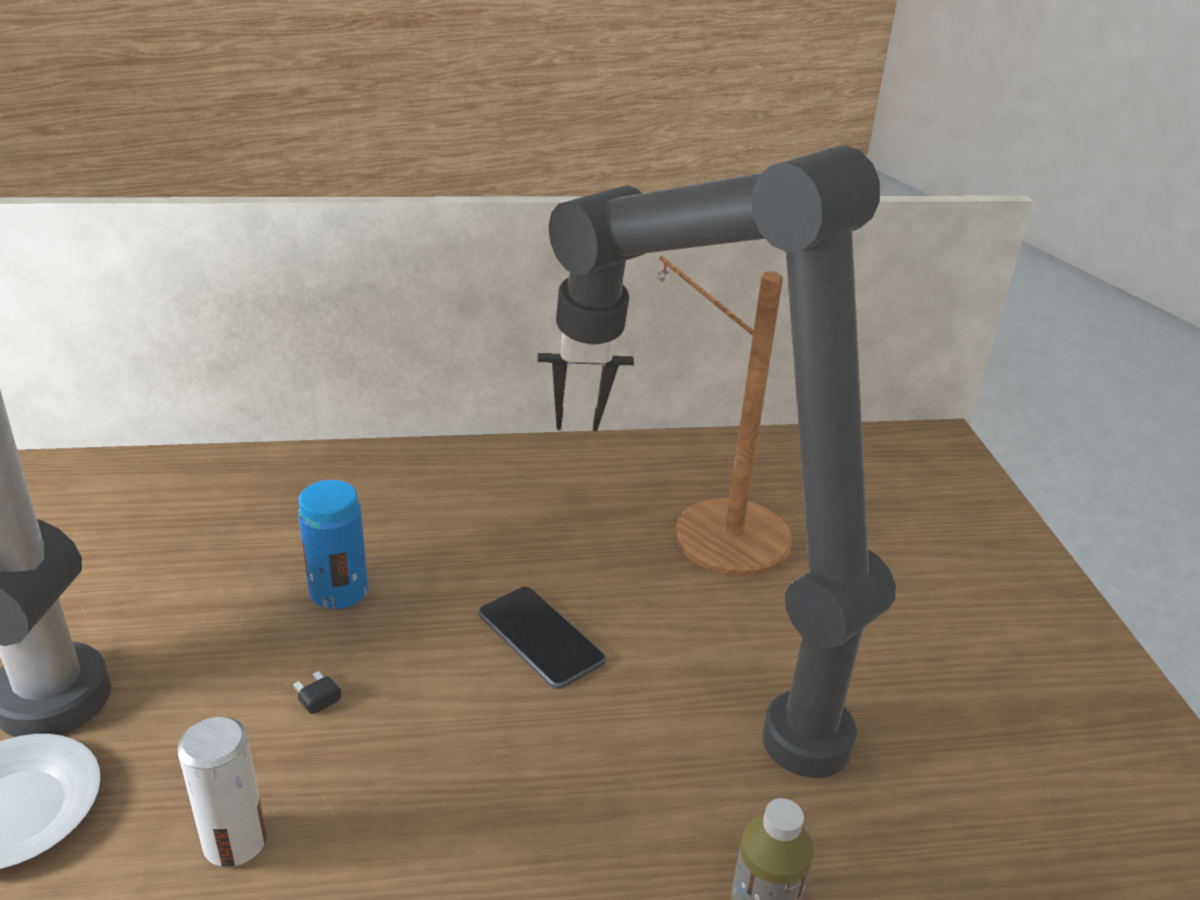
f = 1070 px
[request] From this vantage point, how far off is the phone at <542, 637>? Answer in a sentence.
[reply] The range from the camera to the phone at <542, 637> is 114.6 cm.
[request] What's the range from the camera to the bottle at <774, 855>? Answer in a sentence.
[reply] Along the camera's viewing axis, the bottle at <774, 855> is 83.3 cm out.
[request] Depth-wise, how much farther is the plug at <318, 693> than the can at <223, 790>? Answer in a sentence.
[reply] The depth gap between the can at <223, 790> and the farther plug at <318, 693> is 19.7 cm.
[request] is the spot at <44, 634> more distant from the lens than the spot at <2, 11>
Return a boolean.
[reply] false
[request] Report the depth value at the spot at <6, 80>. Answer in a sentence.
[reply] Seen from the camera, the spot at <6, 80> lies at a depth of 320.8 cm.
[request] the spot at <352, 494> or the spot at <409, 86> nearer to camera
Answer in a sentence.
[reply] Between the spot at <352, 494> and the spot at <409, 86>, the one more in the foreground is the spot at <352, 494>.
